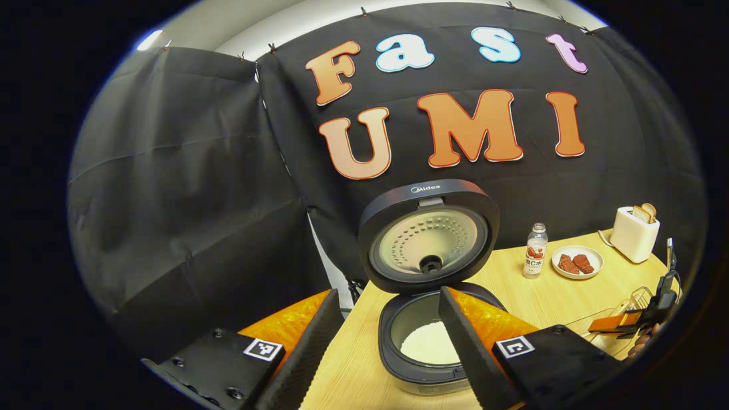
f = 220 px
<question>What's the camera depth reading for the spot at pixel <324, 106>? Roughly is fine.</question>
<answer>918 mm</answer>
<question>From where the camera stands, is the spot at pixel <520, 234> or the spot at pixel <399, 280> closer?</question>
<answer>The spot at pixel <399, 280></answer>
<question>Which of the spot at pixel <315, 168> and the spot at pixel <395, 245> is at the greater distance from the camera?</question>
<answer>The spot at pixel <315, 168></answer>
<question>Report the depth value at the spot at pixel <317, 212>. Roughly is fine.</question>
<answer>1182 mm</answer>
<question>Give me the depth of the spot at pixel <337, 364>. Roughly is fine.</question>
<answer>381 mm</answer>
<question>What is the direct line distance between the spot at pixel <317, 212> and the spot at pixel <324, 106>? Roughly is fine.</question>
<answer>645 mm</answer>
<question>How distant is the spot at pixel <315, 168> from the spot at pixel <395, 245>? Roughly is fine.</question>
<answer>864 mm</answer>
